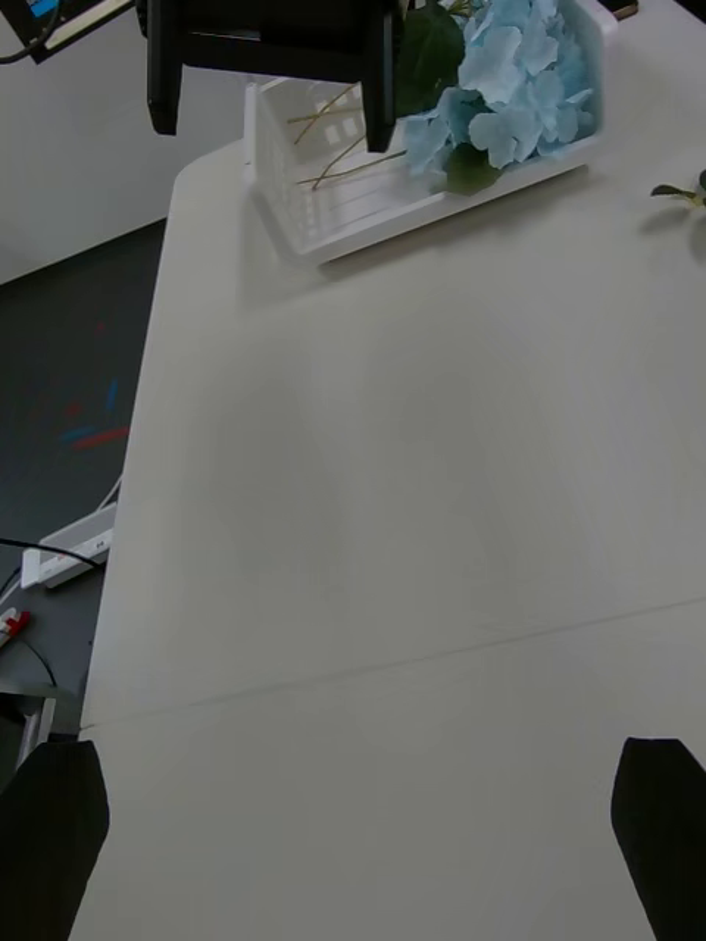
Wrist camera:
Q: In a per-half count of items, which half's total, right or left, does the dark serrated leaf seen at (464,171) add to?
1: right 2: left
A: 1
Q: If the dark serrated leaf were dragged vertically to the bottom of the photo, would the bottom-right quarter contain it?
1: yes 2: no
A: 1
